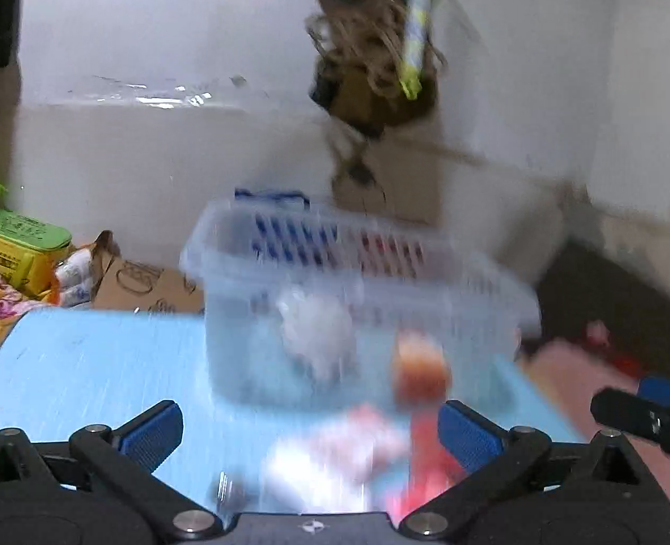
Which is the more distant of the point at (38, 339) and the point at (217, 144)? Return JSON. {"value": "point at (217, 144)"}
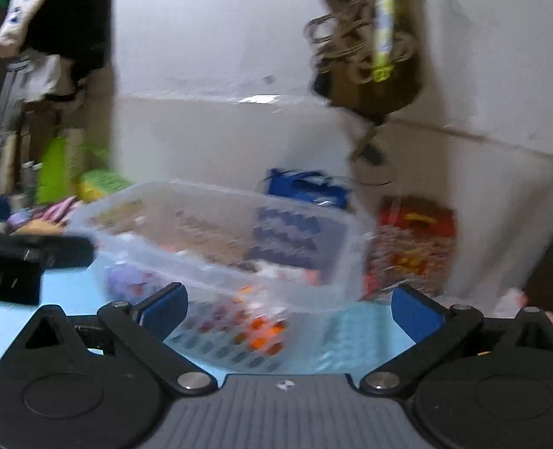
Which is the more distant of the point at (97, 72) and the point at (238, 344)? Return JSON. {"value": "point at (97, 72)"}
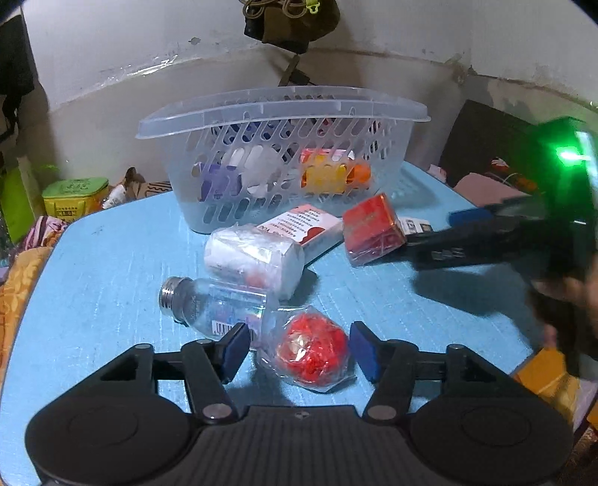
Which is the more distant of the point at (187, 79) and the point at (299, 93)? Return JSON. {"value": "point at (187, 79)"}
